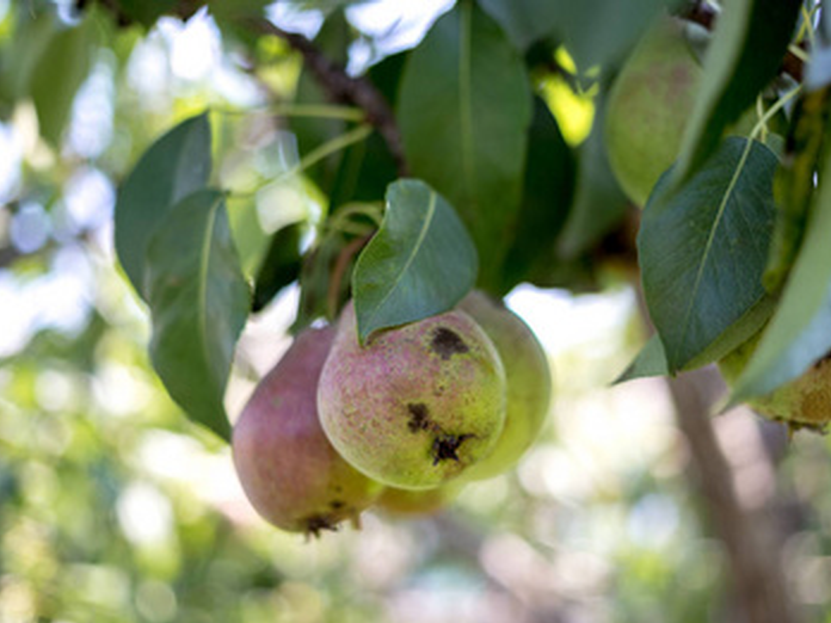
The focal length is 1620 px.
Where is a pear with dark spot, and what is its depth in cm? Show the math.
Pixel: (297, 447)
Opposite edges: (294, 340), (309, 533)
Size in the image = √((309 - 294)² + (533 - 340)²) = 194 px
Actual size ≈ 6.7 cm
Distance from the camera = focal length × actual size / size in the image = 1620 × 6.7 / 194 = 55.9 cm
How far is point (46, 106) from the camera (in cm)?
80.2
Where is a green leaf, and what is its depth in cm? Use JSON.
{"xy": [829, 251], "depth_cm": 41.5}
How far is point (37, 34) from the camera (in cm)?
81.5
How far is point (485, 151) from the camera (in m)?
0.615
